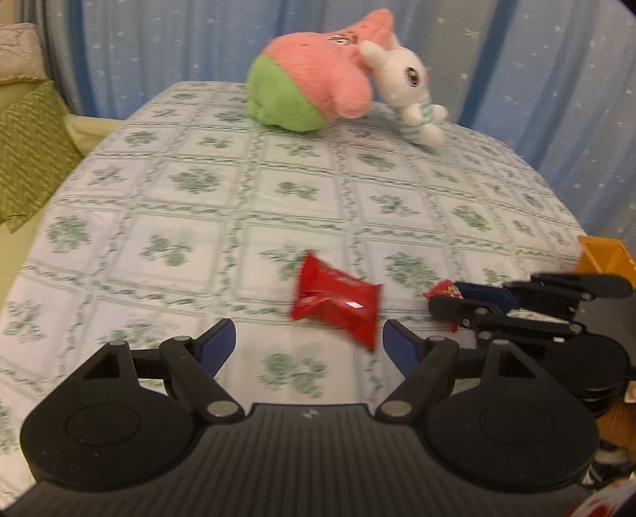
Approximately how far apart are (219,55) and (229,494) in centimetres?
85.4

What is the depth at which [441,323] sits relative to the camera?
0.211 meters

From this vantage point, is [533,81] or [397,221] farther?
[533,81]

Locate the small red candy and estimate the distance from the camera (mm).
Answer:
[443,290], 196 mm

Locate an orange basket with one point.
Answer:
[605,258]

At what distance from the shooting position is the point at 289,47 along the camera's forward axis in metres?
0.307

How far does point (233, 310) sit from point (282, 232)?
83 mm

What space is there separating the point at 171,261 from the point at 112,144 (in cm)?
22.4

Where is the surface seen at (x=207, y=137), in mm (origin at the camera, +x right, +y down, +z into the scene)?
(-128, -142, 335)

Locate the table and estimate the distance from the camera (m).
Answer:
(159, 207), 0.239 m

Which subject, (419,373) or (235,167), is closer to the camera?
(419,373)

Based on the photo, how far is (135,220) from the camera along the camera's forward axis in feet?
0.738

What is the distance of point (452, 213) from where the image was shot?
0.312 m

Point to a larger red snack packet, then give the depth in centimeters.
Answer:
(335, 304), 17.9 centimeters

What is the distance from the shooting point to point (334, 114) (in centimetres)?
33.2

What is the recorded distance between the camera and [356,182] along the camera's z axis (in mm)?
316

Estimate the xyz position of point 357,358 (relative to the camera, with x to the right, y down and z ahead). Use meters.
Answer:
(0.031, 0.069, 0.182)

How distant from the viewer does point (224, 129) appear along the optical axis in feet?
1.165

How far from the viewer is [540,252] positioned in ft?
0.990

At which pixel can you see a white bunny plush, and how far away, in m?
[410, 93], 0.356 m

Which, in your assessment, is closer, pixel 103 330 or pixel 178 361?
pixel 178 361
